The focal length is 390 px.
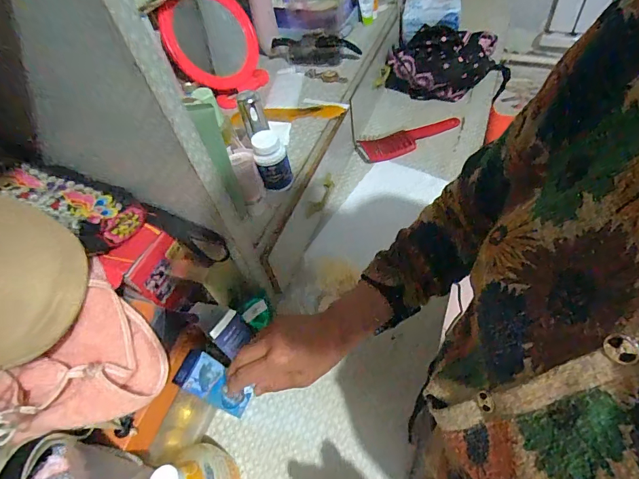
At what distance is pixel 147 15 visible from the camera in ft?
2.011

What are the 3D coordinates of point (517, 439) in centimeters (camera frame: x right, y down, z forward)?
(11.7, 11.8, 21.9)

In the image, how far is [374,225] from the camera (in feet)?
2.605

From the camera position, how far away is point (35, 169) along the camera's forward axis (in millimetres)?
479

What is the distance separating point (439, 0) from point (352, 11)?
0.301 meters

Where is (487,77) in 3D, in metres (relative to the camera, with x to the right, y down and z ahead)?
(0.429, -0.412, 0.949)

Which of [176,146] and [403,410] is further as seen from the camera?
[403,410]

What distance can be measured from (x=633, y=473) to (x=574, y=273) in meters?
0.095

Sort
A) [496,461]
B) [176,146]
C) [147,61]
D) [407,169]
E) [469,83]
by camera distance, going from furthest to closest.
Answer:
[469,83] → [407,169] → [176,146] → [147,61] → [496,461]

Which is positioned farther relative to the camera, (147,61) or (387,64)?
(387,64)

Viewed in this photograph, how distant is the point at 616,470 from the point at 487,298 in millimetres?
123

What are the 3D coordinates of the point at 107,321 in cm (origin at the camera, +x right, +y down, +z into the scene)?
(-23.2, 9.1, 44.7)

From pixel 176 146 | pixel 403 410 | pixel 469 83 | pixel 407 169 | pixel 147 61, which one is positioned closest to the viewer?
pixel 147 61

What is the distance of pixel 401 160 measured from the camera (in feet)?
2.765

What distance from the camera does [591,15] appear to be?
1496mm

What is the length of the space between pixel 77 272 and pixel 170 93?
21.5 cm

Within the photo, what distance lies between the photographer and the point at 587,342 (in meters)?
0.185

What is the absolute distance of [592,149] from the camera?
20.6 cm

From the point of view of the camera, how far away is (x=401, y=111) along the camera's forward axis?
92.9 cm

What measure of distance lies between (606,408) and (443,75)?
0.884 m

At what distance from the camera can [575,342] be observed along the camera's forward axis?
0.631 ft

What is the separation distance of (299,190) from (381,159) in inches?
11.82
